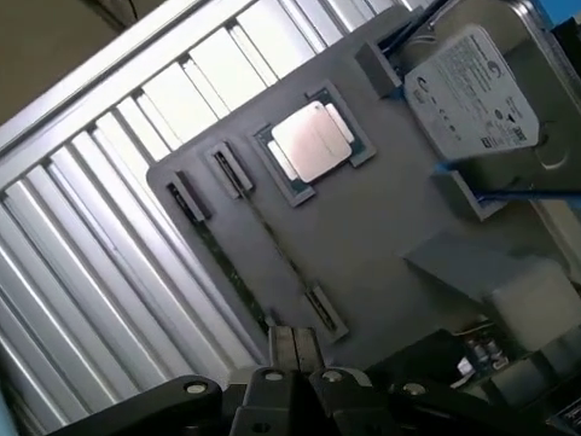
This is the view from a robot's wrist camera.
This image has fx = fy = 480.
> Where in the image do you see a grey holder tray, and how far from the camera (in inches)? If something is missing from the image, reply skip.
389,202, 12.7 inches
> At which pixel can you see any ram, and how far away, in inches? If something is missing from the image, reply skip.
269,244, 12.6 inches
